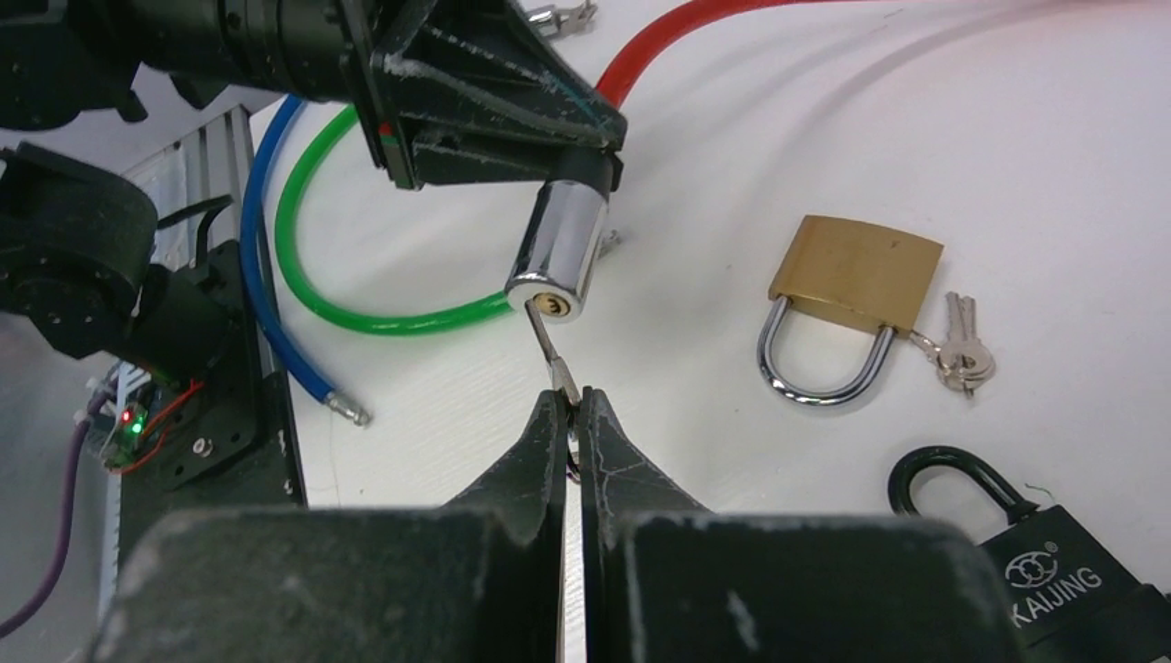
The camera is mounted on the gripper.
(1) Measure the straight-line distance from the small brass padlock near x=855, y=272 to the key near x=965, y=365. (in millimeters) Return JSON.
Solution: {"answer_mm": 62}
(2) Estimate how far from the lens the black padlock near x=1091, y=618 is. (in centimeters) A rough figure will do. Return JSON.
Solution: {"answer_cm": 19}
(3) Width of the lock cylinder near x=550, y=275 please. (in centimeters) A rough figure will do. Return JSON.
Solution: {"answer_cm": 2}
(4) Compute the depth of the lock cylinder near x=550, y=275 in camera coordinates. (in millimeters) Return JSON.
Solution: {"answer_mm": 174}
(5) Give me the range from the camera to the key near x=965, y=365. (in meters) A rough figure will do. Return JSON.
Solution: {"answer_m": 0.26}
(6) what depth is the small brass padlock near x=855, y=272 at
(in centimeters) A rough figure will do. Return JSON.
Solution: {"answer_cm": 28}
